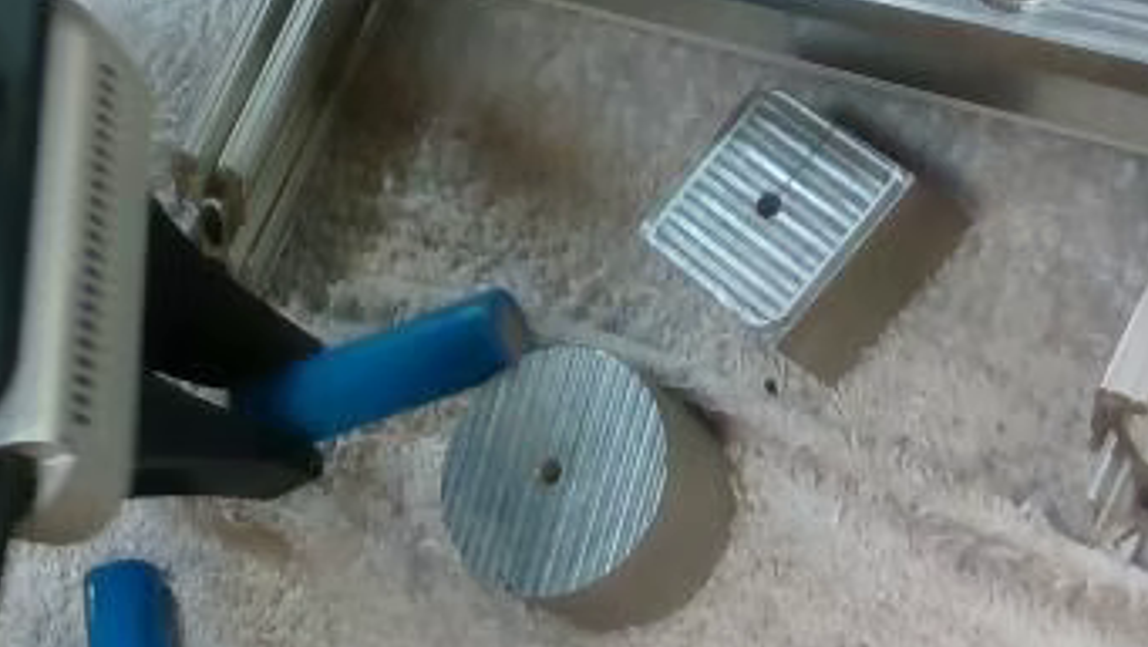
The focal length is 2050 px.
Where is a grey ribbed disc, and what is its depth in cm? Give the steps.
Location: (557, 456)
Opposite edges: (502, 587), (615, 361)
Span in the image = √((615 - 502)² + (587 - 361)²) = 253 px
Actual span ≈ 4.8 cm
Distance from the camera = focal length × actual span / span in the image = 2050 × 4.8 / 253 = 38.9 cm
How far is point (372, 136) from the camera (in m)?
0.479
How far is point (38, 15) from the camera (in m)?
0.321
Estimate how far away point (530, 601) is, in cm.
38.5
